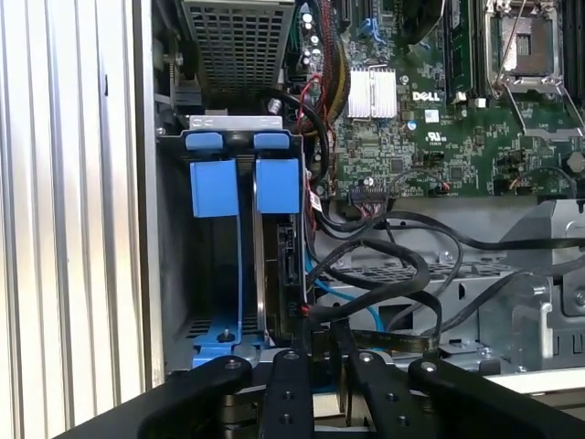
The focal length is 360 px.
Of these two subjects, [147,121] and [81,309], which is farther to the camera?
[81,309]

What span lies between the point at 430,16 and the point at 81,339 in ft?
1.25

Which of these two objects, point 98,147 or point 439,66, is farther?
point 439,66

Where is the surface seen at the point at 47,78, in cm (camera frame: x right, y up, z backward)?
(-20.6, 12.4, -30.3)

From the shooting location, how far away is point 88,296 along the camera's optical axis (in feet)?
1.00

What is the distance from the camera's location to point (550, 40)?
34.6cm

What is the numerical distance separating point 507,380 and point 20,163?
377mm

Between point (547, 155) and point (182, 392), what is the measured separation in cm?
39.3

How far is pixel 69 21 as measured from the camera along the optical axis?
1.005 ft

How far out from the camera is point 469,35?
11.87 inches

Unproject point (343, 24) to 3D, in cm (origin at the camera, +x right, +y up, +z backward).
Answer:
(4.5, 17.5, -31.5)

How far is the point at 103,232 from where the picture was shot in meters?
0.31

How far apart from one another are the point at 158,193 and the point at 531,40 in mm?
379

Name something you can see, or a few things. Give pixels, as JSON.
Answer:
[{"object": "loose black cables", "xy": [417, 262]}]

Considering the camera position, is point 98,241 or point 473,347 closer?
point 473,347

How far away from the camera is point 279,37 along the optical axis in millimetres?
198

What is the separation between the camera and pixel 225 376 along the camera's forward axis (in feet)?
0.31

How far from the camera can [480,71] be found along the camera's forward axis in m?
0.33
